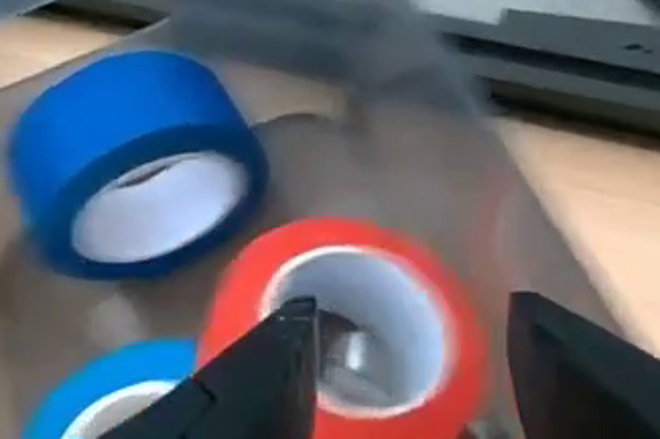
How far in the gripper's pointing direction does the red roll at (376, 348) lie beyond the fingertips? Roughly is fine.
Roughly 4 cm.
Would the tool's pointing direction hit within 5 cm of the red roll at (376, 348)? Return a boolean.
true
